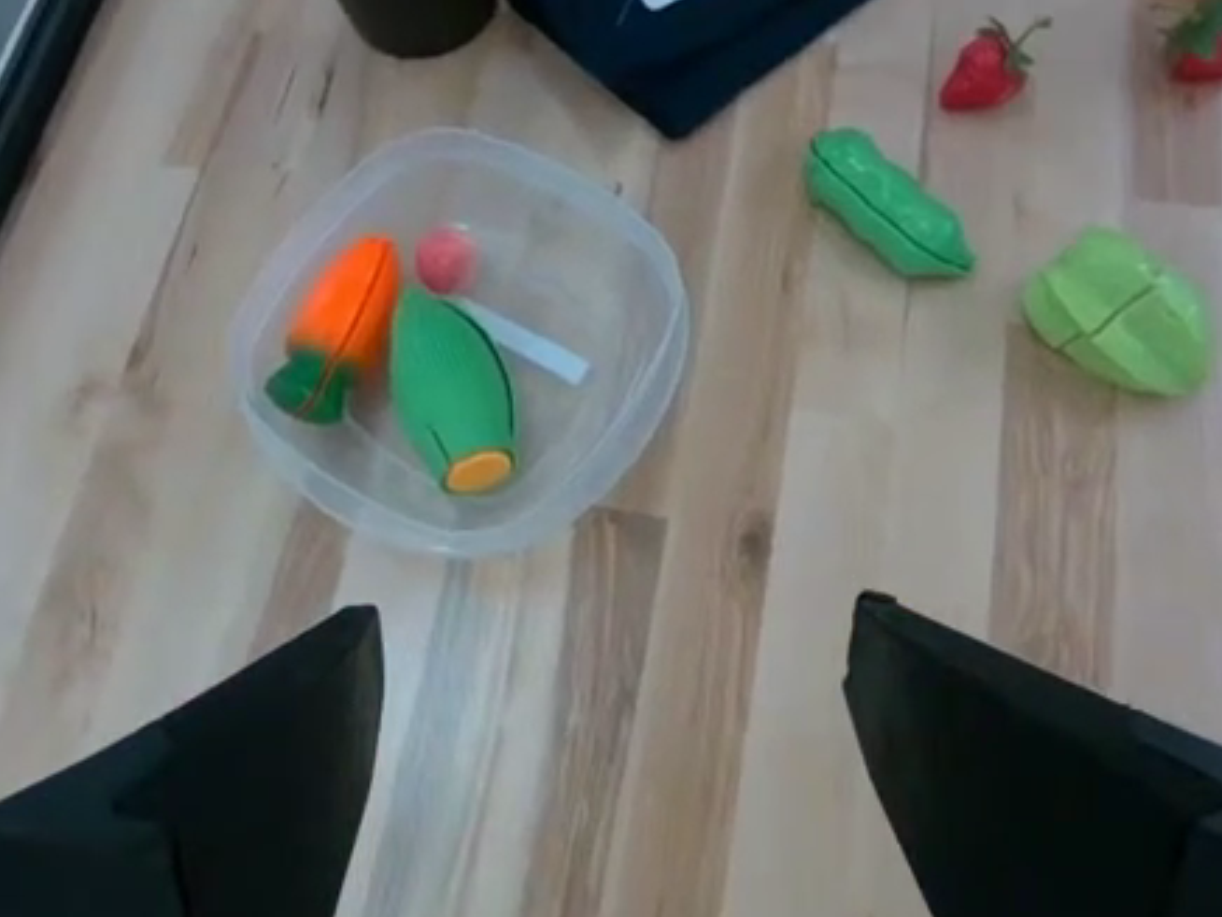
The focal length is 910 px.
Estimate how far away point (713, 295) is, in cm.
41.7
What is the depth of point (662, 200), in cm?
43.5
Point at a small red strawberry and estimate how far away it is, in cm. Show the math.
Pixel: (985, 79)
Edge pixels: (964, 46), (1028, 81)
Span in pixels = √((1028 − 964)² + (81 − 46)²) = 73 px
Real span ≈ 3.4 cm
Depth = focal length × real span ÷ span in pixels = 910 × 3.4 ÷ 73 = 42.4 cm
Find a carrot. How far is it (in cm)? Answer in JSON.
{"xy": [337, 335], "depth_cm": 38.0}
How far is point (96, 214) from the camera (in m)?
0.461
